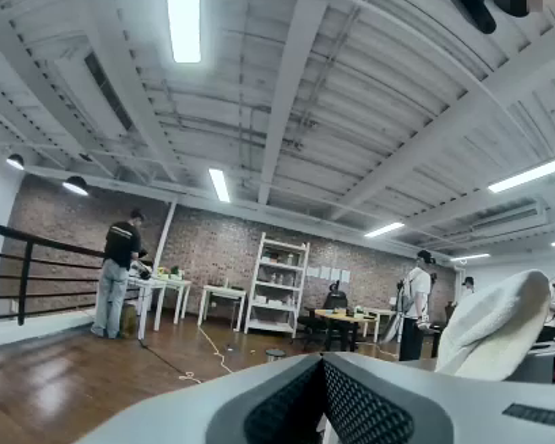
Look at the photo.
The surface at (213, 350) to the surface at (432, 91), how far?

~411 cm.

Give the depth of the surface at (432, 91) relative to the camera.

~153 cm.

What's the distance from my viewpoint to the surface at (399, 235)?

~514 cm.

